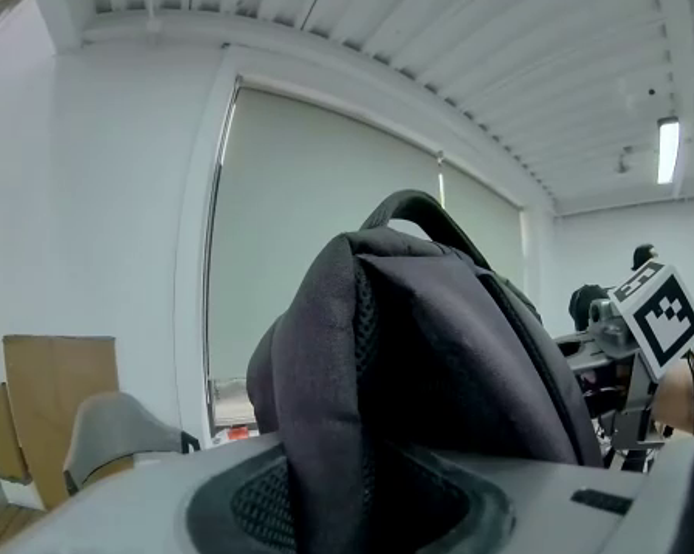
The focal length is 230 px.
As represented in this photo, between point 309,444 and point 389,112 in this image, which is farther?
point 389,112

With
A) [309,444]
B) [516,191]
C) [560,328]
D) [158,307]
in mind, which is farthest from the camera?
[560,328]

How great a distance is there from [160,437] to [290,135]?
1.752m

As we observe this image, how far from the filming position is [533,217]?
2575 millimetres

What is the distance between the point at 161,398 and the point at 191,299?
453 millimetres

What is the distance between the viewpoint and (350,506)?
0.189 feet

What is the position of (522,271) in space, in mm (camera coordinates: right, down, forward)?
(2217, -134, 2574)

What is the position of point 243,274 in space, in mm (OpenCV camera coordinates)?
(-542, -22, 1176)

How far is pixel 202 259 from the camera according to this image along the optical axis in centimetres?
98.8

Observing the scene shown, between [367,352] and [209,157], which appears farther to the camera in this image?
[209,157]

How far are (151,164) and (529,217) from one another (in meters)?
3.697

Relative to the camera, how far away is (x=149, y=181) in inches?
32.77

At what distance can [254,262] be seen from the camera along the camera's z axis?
1211 millimetres

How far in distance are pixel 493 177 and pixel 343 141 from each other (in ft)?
5.462

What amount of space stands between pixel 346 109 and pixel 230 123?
0.788m

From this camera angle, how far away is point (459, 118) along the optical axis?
5.918 feet

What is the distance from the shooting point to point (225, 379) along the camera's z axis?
3.488 feet

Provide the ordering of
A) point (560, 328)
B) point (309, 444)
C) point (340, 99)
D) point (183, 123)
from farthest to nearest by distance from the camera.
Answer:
1. point (560, 328)
2. point (340, 99)
3. point (183, 123)
4. point (309, 444)

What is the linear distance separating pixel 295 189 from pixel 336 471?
4.805ft

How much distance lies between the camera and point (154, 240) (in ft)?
2.701

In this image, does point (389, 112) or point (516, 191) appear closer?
point (389, 112)

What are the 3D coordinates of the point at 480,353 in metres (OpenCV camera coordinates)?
(0.045, 0.025, 0.069)

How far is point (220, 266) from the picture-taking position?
1.126 m
